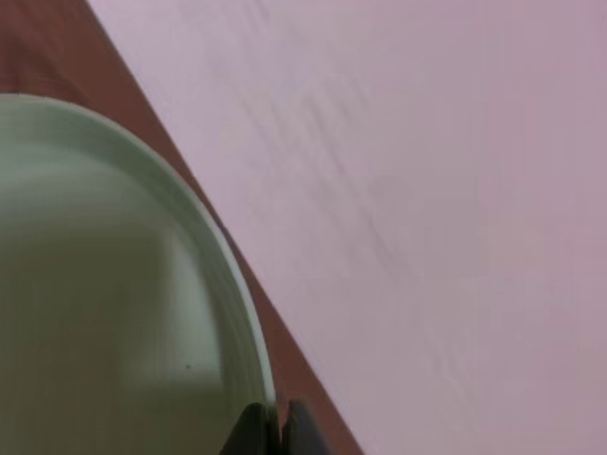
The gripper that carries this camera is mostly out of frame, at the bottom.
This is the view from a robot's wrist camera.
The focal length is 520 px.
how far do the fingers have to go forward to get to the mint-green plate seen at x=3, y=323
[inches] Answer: Still 2.1 in.
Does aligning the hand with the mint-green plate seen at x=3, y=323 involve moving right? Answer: no
